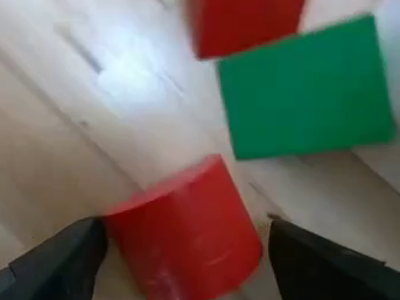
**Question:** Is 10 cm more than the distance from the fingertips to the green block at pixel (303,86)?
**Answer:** Yes.

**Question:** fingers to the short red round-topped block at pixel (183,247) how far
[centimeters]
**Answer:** About 1.7 cm.

